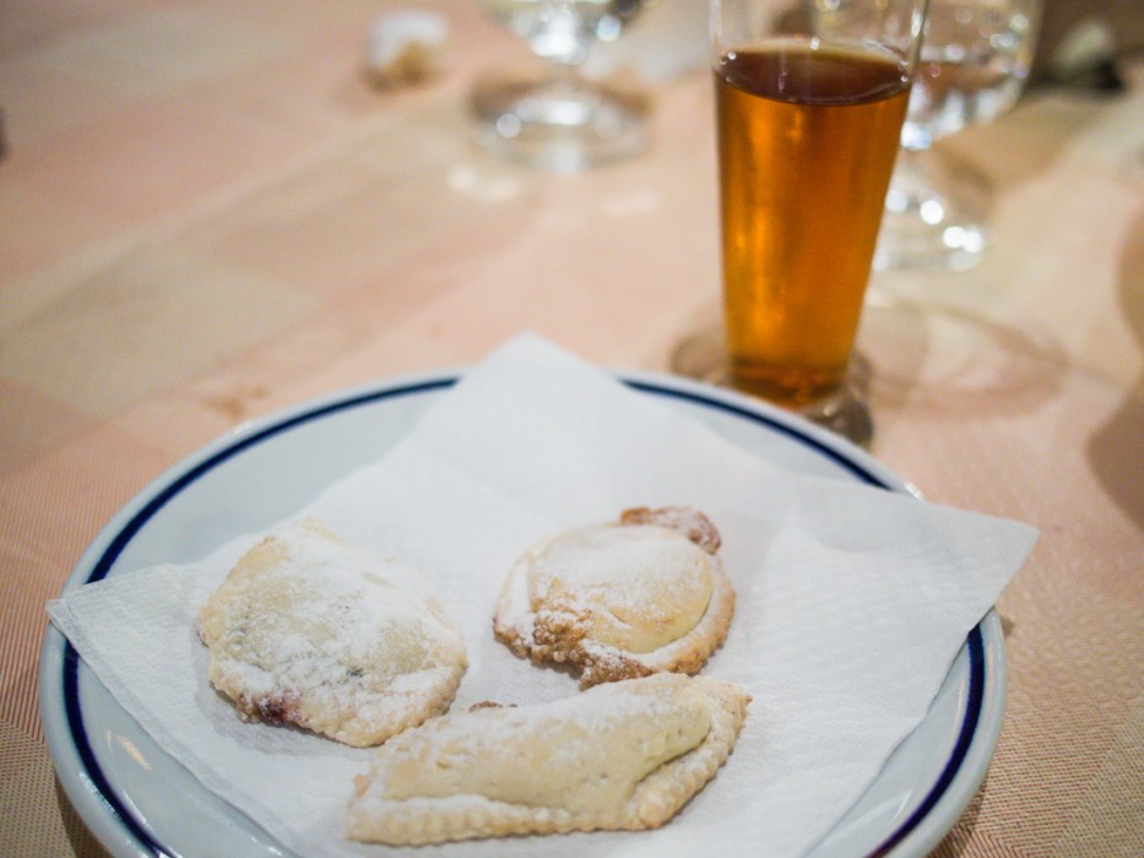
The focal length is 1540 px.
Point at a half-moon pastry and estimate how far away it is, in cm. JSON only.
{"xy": [552, 763], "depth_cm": 30.9}
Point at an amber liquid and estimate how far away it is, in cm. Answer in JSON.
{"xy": [802, 207], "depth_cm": 41.6}
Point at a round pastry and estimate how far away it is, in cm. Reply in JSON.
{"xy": [329, 640], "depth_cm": 33.5}
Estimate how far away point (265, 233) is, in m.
0.56
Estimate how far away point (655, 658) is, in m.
0.34
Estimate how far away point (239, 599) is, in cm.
34.3
